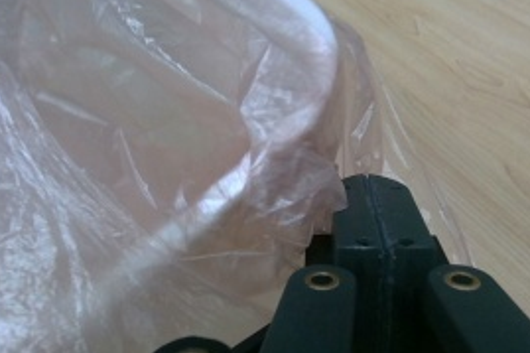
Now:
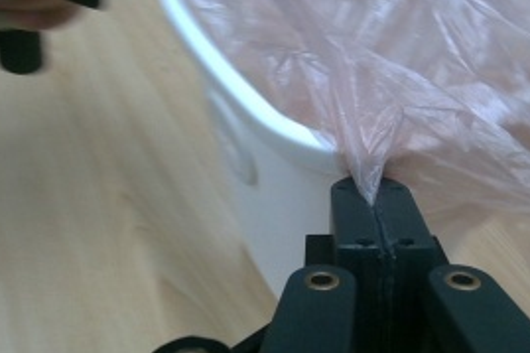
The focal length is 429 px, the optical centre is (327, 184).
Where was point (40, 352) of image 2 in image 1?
out of view
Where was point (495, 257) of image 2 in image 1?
[461, 229]
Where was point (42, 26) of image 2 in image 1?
out of view
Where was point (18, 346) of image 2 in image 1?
out of view
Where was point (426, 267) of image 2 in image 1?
on the gripper
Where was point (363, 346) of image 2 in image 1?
on the gripper
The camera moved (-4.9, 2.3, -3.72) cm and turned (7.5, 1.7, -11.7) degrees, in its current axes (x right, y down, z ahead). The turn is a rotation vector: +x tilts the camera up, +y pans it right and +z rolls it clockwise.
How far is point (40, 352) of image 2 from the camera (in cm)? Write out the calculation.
In image 1: out of view, so can't triangulate
Estimated depth ~ 21.8 cm
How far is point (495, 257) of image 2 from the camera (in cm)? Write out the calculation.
In image 1: (461, 229)
Lens distortion: small
With the camera's turn undone = (461, 229) rotated by (-7.5, -1.7, 11.7) degrees = (433, 312)
Parallax in x = 433 - 495 = -62 px
Pixels from centre = 433 - 327 = 106 px
Depth = (focal length * move right - pixels from centre * move ahead) / parallax = (429 * (-4.9) - 106 * (-3.72)) / (-62) = (-2102.1 - (-394.32)) / (-62) = -1707.78 / (-62) = 27.5 cm
